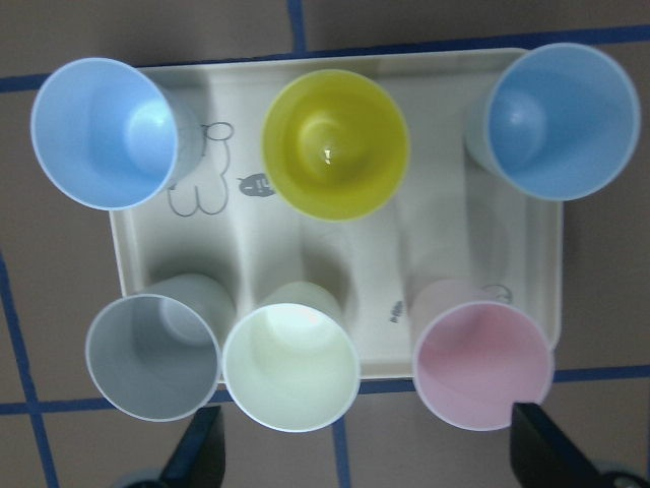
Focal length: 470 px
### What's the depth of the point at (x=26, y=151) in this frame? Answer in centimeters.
32.6

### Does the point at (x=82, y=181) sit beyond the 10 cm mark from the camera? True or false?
true

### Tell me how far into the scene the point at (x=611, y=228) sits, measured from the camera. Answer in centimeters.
32.8

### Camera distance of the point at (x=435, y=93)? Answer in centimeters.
30.5

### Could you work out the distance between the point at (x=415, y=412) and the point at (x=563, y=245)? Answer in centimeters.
16.2

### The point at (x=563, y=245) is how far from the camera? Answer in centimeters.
33.1

